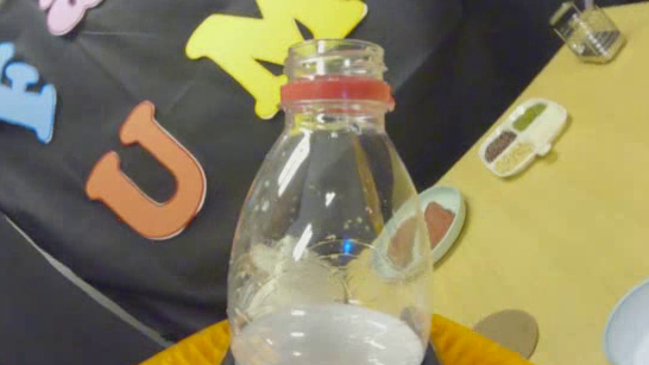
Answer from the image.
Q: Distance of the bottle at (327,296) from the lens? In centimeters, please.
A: 9.2
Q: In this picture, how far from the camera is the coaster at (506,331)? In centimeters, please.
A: 35.6
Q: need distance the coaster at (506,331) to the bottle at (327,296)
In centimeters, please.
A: 36.1
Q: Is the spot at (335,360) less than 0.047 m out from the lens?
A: Nope.
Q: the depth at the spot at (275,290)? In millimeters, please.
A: 93
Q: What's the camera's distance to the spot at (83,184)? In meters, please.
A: 0.900
